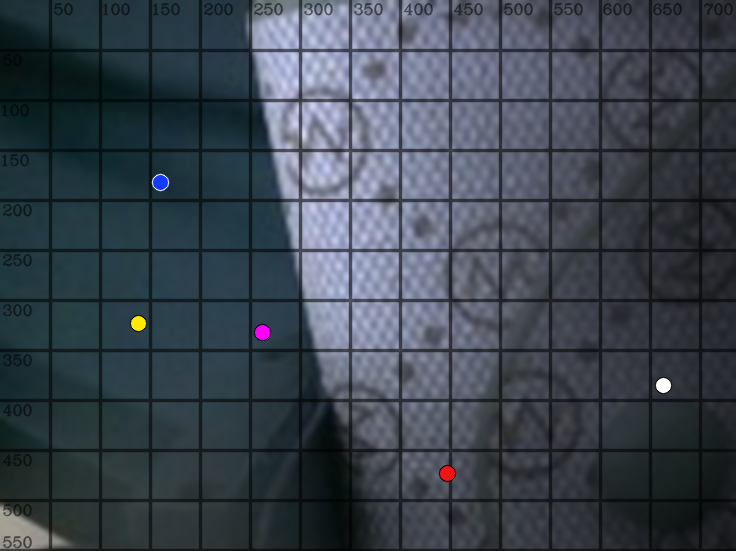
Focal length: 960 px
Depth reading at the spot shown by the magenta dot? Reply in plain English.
The spot shown by the magenta dot appears at a camera distance of 211 mm.
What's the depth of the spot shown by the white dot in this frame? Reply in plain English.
The z-distance from the camera to the spot shown by the white dot is 70 mm.
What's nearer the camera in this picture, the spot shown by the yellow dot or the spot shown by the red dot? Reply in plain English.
Between the spot shown by the yellow dot and the spot shown by the red dot, the one more in the foreground is the spot shown by the red dot.
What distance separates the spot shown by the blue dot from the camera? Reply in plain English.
The distance between the lens and the spot shown by the blue dot is 226 mm.
